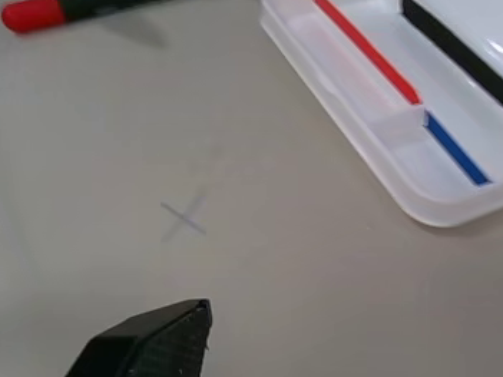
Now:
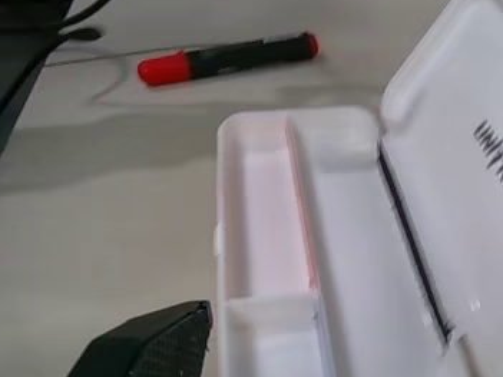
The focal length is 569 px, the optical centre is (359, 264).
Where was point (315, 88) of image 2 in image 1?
[208, 22]
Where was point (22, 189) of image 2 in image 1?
out of view
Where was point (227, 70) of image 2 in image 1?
[106, 9]
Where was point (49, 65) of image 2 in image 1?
out of view
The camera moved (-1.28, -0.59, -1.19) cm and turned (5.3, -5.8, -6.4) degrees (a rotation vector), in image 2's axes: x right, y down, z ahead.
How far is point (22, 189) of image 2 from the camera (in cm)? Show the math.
In image 1: out of view, so can't triangulate
Estimated depth ≈ 30.7 cm
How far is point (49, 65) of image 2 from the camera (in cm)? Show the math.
In image 1: out of view, so can't triangulate
Estimated depth ≈ 39.3 cm
